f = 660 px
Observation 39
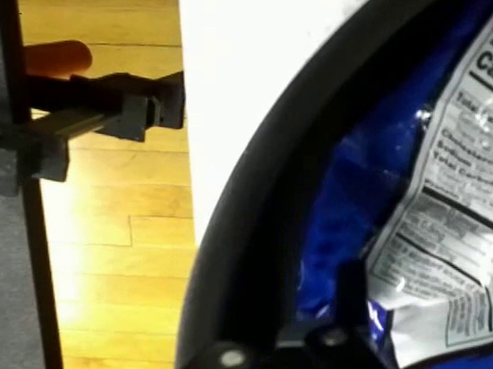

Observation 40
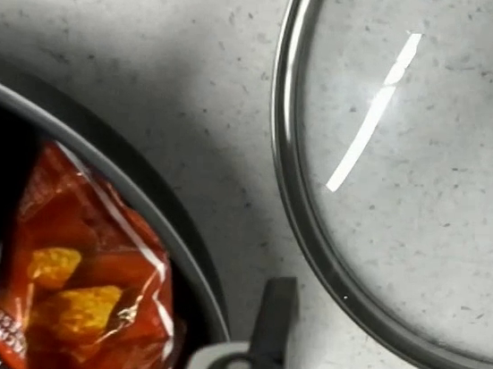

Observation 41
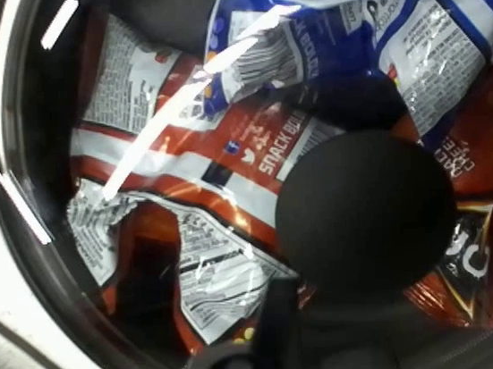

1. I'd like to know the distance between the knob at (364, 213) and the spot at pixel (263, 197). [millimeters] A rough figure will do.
The knob at (364, 213) and the spot at pixel (263, 197) sit about 67 mm from each other.
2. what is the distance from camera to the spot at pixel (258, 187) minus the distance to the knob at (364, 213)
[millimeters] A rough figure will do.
The extra depth of the spot at pixel (258, 187) over the knob at (364, 213) is 60 mm.
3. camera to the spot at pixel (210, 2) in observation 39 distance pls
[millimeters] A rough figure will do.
The distance between the camera and the spot at pixel (210, 2) in observation 39 comes out to 204 mm.
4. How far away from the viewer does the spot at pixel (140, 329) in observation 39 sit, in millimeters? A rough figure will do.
In camera coordinates, the spot at pixel (140, 329) in observation 39 has a depth of 1312 mm.
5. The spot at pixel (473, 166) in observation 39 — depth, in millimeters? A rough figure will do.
In camera coordinates, the spot at pixel (473, 166) in observation 39 has a depth of 145 mm.
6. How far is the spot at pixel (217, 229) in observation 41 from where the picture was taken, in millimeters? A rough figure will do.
Judging by eye, the spot at pixel (217, 229) in observation 41 is 284 mm from the camera.
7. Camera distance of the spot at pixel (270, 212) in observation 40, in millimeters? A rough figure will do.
In camera coordinates, the spot at pixel (270, 212) in observation 40 has a depth of 292 mm.
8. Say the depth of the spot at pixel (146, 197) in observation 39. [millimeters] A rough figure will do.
The estimated depth of the spot at pixel (146, 197) in observation 39 from the camera is 1224 mm.
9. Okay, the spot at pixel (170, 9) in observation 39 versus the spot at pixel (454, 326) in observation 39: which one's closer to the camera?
Depth-wise, of the spot at pixel (170, 9) in observation 39 and the spot at pixel (454, 326) in observation 39, the nearer is the spot at pixel (454, 326) in observation 39.
